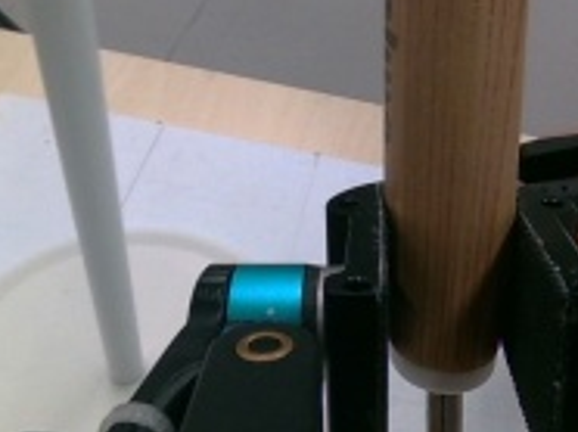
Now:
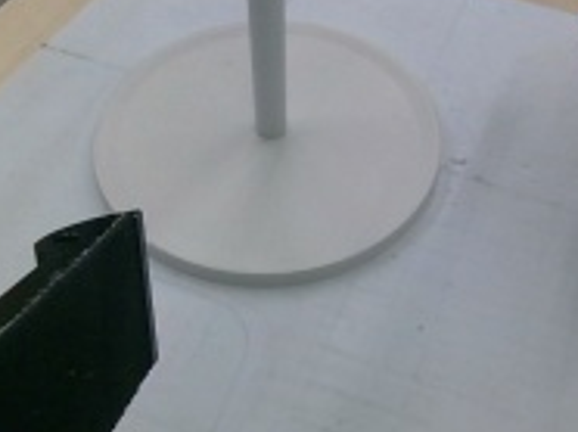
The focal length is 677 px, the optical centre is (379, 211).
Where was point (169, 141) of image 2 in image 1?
[8, 408]
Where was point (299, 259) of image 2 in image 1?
out of view
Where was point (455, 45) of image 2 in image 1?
[308, 228]
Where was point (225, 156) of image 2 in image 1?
[76, 417]
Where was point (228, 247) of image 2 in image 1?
out of view
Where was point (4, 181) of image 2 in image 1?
out of view
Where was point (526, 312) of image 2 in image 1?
out of view
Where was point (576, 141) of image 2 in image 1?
hidden
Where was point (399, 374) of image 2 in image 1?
out of view
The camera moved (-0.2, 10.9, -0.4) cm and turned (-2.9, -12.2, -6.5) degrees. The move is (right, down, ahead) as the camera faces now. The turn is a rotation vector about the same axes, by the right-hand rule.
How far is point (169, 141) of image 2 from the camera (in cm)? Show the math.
In image 1: (8, 408)
Lens distortion: small
With the camera's turn undone = (8, 408) rotated by (2.9, 12.2, 6.5) degrees = (165, 325)
Shift in y = 325 - 141 = 184 px
Pixels from centre = 325 - 211 = 114 px
Depth = (focal length * move down - pixels from centre * move ahead) / shift = (677 * 10.9 - 114 * (-0.4)) / 184 = (7379.3 - (-45.6)) / 184 = 7424.9 / 184 = 40.4 cm
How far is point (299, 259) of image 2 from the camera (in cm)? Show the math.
In image 1: out of view, so can't triangulate
Depth: about 35.6 cm
